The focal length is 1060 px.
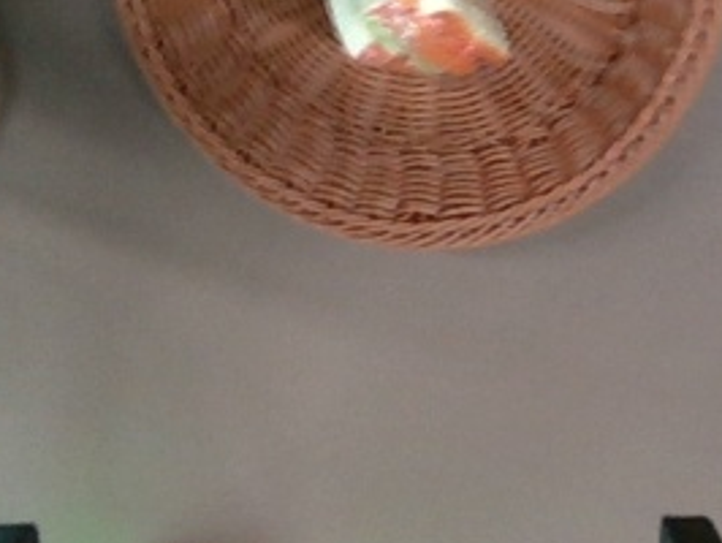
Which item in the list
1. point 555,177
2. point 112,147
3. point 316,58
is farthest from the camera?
point 112,147

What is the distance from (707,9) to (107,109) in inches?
13.15

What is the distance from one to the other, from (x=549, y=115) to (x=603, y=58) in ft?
0.13

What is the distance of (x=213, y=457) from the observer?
0.69 m

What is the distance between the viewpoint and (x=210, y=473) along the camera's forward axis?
0.69 meters

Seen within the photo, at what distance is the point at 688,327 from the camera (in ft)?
1.90

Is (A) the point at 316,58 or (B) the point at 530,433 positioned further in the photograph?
(B) the point at 530,433

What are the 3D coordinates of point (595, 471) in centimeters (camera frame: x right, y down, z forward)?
(14.2, 11.9, 63.1)

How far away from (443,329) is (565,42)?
18.6 cm

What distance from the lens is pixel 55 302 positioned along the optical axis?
0.67 metres

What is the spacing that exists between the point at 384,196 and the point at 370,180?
12mm

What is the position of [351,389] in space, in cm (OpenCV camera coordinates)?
(-0.4, 7.0, 64.5)

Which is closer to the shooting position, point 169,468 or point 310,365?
point 310,365

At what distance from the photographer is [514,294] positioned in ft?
1.95

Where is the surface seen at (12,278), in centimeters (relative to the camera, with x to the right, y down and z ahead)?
(-20.7, 0.2, 66.4)

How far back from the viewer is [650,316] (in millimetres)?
582

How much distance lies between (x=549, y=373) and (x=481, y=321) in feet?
0.17

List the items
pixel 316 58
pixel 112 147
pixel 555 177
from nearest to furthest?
pixel 555 177, pixel 316 58, pixel 112 147

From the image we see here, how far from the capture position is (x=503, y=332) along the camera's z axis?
60.6 centimetres

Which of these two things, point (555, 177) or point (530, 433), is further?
point (530, 433)

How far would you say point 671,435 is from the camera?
60.9 cm

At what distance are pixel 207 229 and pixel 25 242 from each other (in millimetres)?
114

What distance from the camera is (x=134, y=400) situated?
68.2cm
